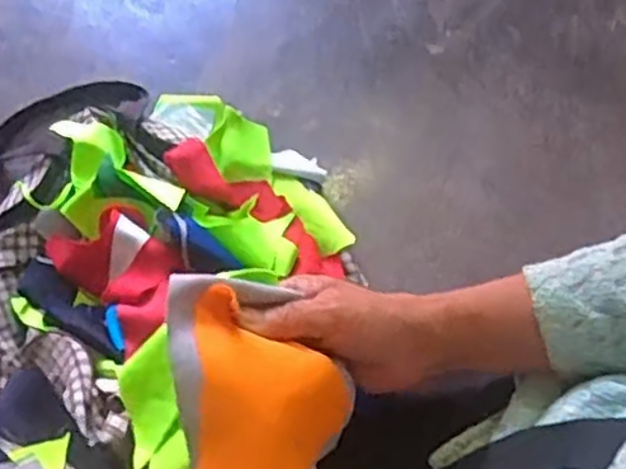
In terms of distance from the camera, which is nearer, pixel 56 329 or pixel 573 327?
pixel 573 327

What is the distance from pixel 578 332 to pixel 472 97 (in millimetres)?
743

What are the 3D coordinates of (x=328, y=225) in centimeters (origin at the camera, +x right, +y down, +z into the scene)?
(1.9, -1.3, 96.6)

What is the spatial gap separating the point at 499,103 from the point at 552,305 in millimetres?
741

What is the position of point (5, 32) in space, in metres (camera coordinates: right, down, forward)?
(-0.477, -0.314, 1.139)

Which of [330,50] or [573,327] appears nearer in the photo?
[573,327]

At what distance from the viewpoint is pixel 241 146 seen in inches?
38.58

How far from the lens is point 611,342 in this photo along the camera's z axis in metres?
0.435

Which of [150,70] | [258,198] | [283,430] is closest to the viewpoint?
[283,430]

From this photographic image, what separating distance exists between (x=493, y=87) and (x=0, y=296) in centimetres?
74.7

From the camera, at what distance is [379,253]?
0.982 m

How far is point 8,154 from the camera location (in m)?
0.994

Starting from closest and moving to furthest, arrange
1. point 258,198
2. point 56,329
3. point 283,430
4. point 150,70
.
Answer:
point 283,430
point 56,329
point 258,198
point 150,70

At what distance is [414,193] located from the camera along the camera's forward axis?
1023 mm

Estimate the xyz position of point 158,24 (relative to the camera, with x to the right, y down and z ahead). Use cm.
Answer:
(-24.5, -33.2, 116.5)

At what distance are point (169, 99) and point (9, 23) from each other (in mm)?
313

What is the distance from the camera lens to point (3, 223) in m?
0.914

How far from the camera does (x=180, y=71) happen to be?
3.745ft

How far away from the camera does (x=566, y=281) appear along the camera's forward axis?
0.439 metres

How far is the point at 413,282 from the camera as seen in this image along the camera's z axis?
3.203ft

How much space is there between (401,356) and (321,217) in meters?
0.540

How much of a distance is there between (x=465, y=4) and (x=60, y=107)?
0.656 metres
